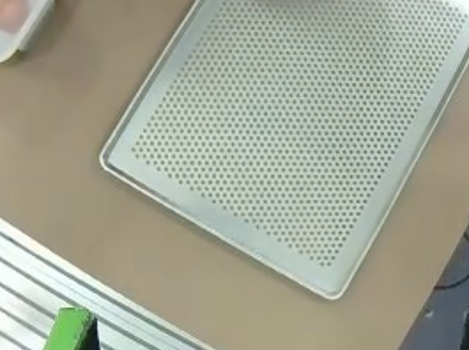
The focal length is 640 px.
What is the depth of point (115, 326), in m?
0.803
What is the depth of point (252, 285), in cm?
69.8
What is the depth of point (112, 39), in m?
0.699
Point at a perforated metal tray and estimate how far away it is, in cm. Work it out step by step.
Location: (303, 80)
Edges: (186, 16), (418, 155)
Apparent size = sqrt((418 - 186)**2 + (155 - 16)**2) = 270 px
True size ~ 30.9 cm
Depth = focal length * true size / apparent size = 640 * 30.9 / 270 = 73.2 cm
